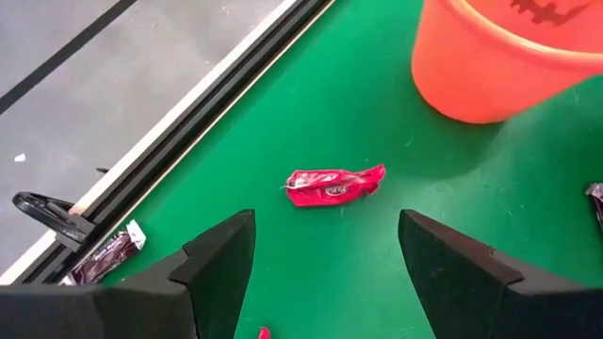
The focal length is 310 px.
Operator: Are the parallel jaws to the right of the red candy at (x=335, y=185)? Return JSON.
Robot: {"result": false}
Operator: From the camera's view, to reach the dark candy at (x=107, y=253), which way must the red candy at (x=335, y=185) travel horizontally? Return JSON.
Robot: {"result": "left"}
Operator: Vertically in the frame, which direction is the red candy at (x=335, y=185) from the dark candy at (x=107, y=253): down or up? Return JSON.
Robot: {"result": "up"}
